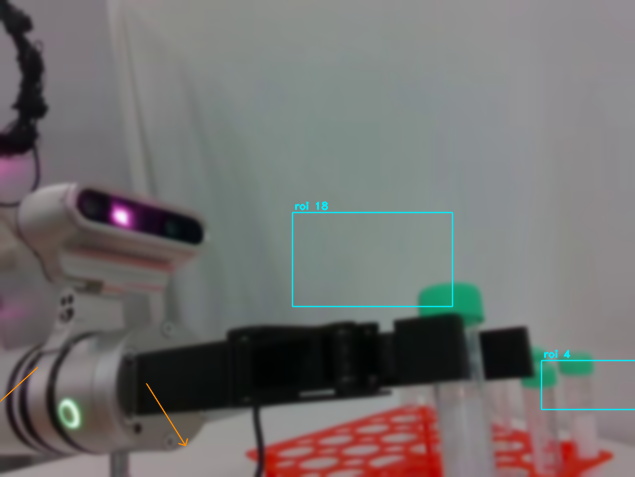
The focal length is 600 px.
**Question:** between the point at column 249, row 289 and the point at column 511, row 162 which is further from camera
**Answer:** the point at column 249, row 289

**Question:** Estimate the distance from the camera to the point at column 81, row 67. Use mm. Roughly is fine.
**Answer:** 1747 mm

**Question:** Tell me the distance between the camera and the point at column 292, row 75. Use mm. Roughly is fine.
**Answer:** 927 mm

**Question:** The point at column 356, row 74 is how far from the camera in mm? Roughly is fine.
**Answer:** 807 mm

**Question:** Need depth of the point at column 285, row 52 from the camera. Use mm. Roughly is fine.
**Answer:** 933 mm

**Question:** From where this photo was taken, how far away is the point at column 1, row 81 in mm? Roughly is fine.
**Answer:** 1388 mm

